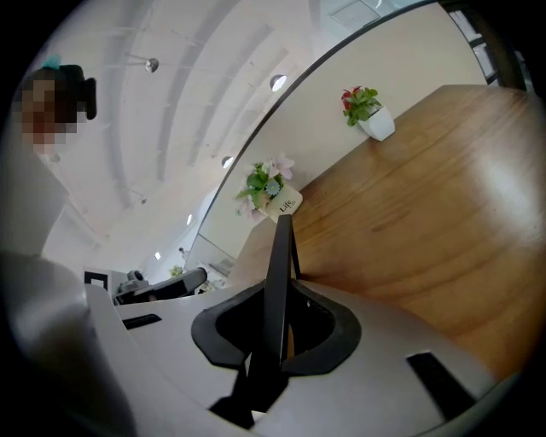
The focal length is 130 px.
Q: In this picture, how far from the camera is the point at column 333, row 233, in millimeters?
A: Approximately 199 mm.
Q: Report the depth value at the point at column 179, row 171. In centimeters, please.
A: I'd say 386.9 cm.
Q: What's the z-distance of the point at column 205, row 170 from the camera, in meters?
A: The point at column 205, row 170 sits about 4.662 m away.
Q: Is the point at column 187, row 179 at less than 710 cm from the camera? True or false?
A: True.
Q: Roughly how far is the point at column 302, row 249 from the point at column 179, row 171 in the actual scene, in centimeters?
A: Roughly 541.3 cm in a straight line.
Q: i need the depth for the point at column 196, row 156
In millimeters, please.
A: Close to 4151 mm.
